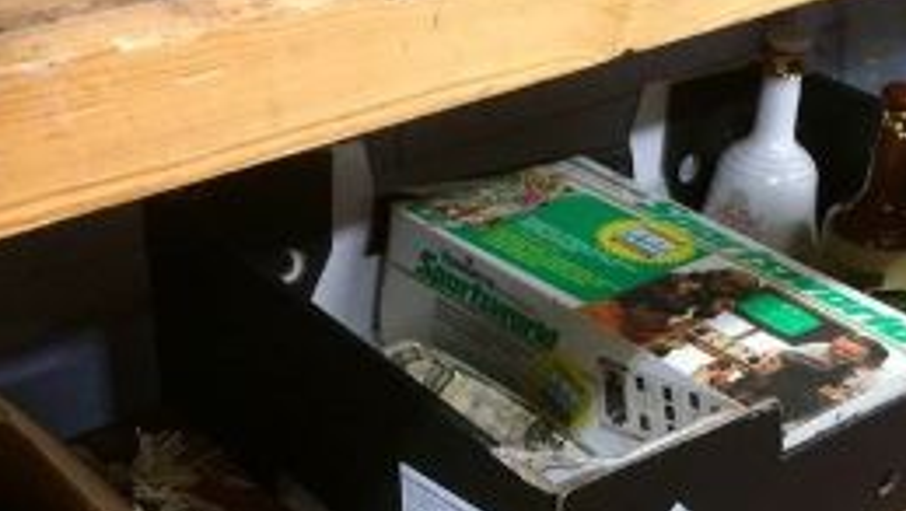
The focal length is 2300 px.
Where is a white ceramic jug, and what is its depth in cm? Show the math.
Position in the image: (771, 162)
Edge pixels: (767, 243), (781, 33)
Span in pixels = √((781 - 767)² + (243 - 33)²) = 210 px
Physical span ≈ 15.5 cm
Depth = focal length · physical span / span in pixels = 2300 · 15.5 / 210 = 169.8 cm
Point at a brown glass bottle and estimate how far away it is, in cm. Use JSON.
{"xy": [883, 208], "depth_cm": 167.6}
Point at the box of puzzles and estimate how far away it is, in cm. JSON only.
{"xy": [638, 313], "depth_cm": 148.6}
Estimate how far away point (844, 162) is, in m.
1.784
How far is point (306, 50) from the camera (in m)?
1.060
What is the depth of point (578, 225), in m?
1.577
